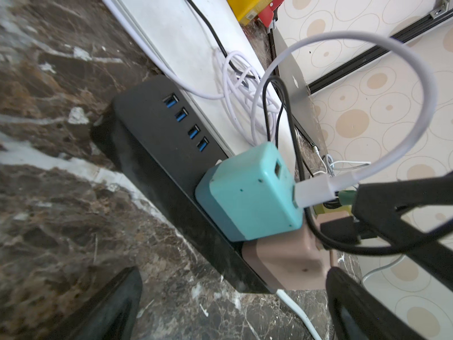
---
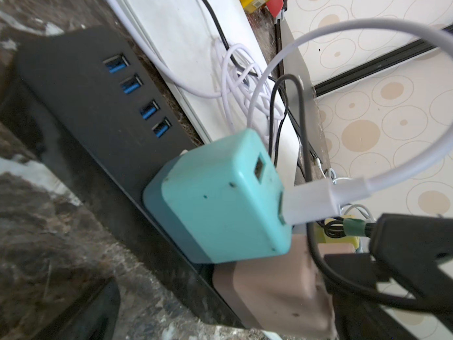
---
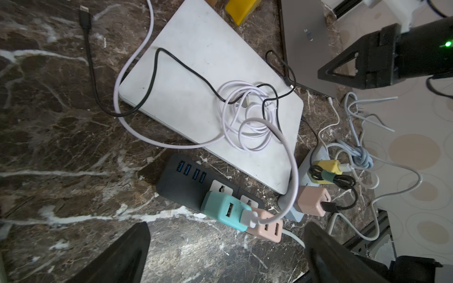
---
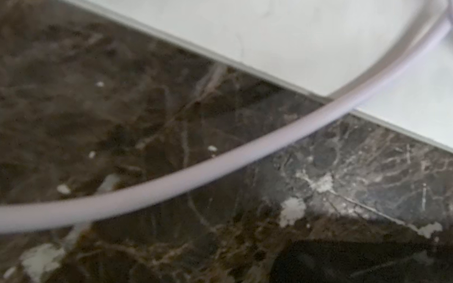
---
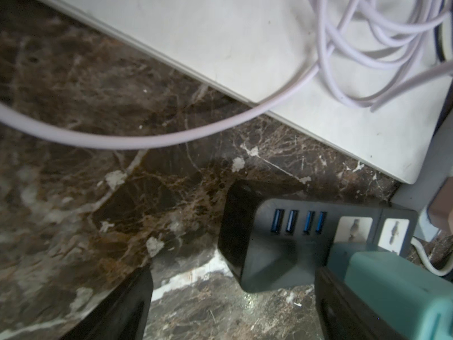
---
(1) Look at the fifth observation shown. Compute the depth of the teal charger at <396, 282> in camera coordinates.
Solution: Around 8.5 cm.
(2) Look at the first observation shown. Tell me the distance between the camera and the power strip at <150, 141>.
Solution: Around 9.8 cm.
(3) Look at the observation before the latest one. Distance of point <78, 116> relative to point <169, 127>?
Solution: Around 2.0 cm.
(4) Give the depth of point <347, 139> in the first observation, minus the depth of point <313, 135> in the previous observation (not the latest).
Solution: 57.8 cm.
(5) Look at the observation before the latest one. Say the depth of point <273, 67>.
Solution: Around 8.7 cm.
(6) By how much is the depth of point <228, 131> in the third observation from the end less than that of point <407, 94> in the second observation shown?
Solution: 41.8 cm.
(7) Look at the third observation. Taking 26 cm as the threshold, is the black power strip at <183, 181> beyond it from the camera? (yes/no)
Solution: No.
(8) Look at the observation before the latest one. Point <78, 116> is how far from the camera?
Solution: Around 9.1 cm.
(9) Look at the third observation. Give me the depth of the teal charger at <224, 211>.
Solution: Around 15.9 cm.
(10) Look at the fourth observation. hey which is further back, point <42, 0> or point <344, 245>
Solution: Point <344, 245>.
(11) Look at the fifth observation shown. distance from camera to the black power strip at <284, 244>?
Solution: Around 9.8 cm.
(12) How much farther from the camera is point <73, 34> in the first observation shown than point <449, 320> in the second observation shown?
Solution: 4.7 cm.
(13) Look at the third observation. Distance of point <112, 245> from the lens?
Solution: Around 7.5 cm.
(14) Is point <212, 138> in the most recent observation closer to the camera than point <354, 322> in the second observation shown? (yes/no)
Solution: No.
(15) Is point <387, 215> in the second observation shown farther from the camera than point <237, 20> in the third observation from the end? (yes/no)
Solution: No.
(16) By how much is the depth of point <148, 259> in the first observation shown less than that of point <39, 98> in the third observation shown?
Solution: 4.9 cm.
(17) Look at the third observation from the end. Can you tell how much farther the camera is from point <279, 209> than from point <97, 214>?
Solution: Around 13.2 cm.
